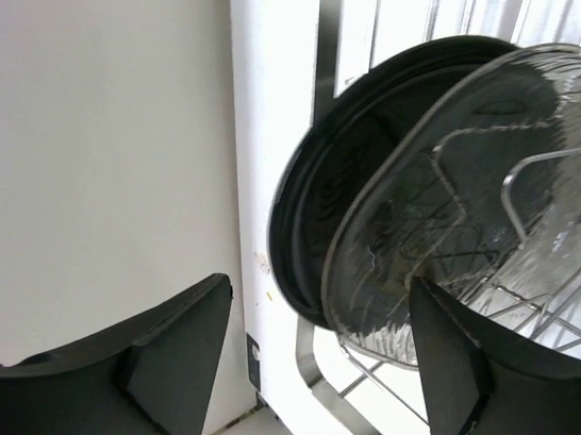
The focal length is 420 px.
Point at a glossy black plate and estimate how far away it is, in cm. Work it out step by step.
Position in the image: (309, 190)
Edges: (278, 285), (446, 38)
Span in the image = √((446 − 278)² + (285 − 38)²) = 299 px
Actual span ≈ 11.3 cm
Distance = focal length × actual span ÷ span in the image = 420 × 11.3 ÷ 299 = 15.9 cm
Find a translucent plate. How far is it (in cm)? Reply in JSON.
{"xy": [479, 190], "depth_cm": 18.4}
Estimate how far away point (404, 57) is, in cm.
14.1
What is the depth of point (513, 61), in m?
0.139
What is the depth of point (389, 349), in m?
0.191
